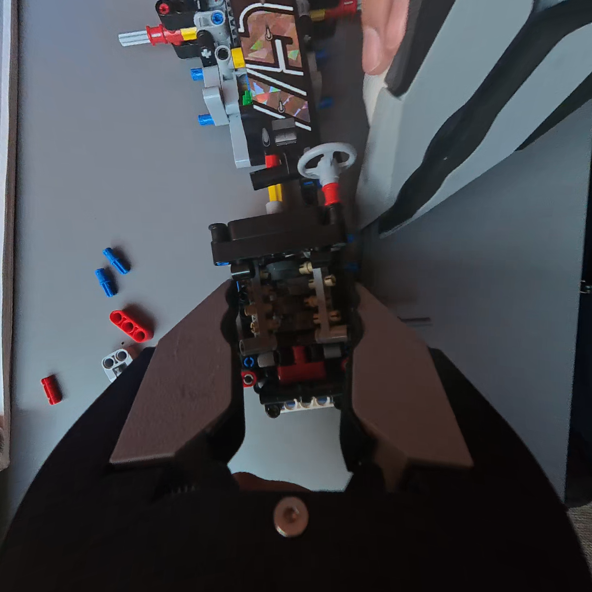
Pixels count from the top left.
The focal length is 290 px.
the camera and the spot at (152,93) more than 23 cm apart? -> No.
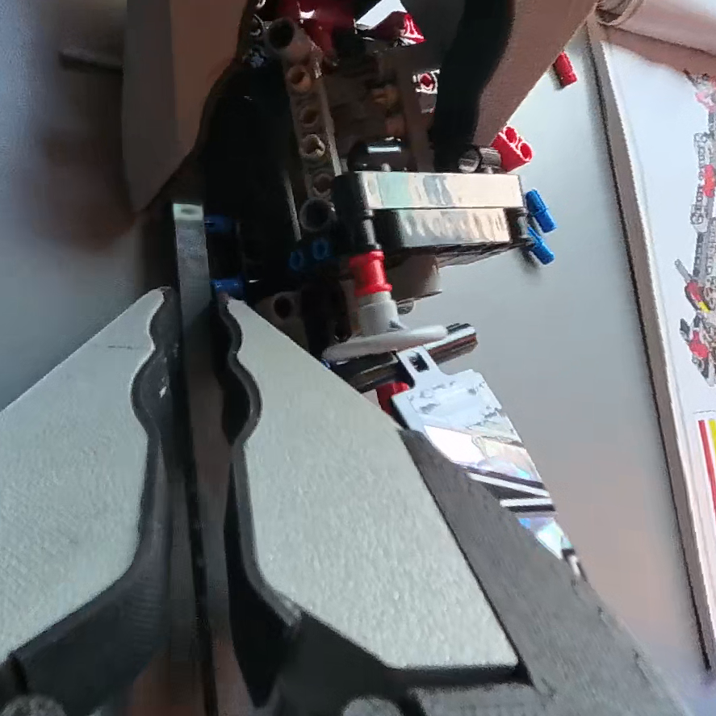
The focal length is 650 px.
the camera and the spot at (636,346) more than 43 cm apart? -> No.
